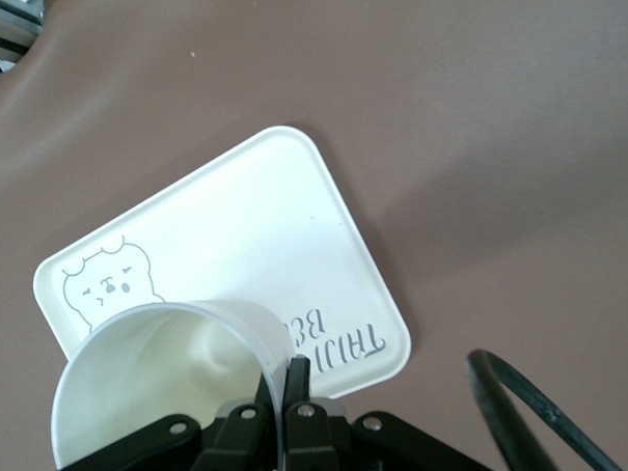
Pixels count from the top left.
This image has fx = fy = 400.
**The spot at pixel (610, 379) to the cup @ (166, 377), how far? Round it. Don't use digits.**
Thirty-two centimetres.

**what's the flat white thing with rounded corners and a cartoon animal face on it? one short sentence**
It's a shallow rectangular tray.

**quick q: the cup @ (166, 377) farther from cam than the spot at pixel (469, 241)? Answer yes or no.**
No.

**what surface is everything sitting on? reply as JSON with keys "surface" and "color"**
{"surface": "smooth, slightly wrinkled sheet or cover", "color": "brown"}

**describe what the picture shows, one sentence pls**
A black gripper holds a white cup by its rim over a white tray with a cartoon animal and lettering, on a brown surface.

